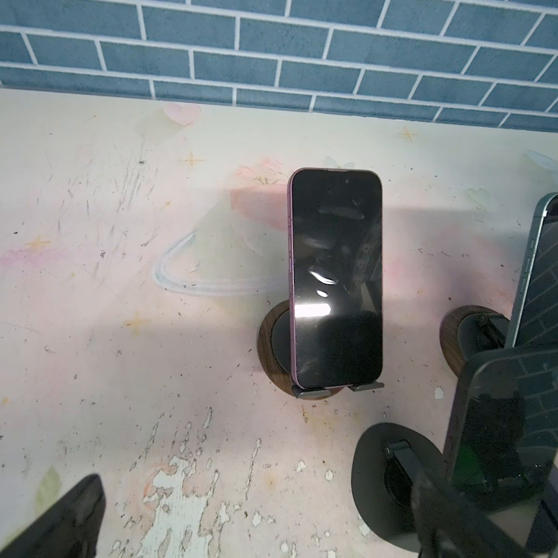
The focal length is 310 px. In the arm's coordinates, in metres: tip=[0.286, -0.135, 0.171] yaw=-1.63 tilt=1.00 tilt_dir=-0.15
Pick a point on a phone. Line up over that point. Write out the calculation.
Phone: at (335, 200)
Going straight down, the gripper lands at: (223, 495)
Offset right in the image ≈ 0.065 m
Offset up in the image ≈ 0.167 m
Image right, in the arm's axes = (cos(yaw), sin(yaw)) = (cos(-1.63), sin(-1.63)) = (-0.059, -0.998)
Image up, in the arm's axes = (-sin(yaw), cos(yaw)) = (0.998, -0.059)
Move = offset right × image right + offset up × image up = 0.065 × (-0.059, -0.998) + 0.167 × (0.998, -0.059) = (0.163, -0.075) m
New position = tip + move = (0.286, -0.135) + (0.163, -0.075) = (0.449, -0.210) m
Length of the move = √(0.163² + (-0.075)²) = 0.179 m
Lined up before moving (within 0.02 m)? 0.179 ≥ 0.02, so no
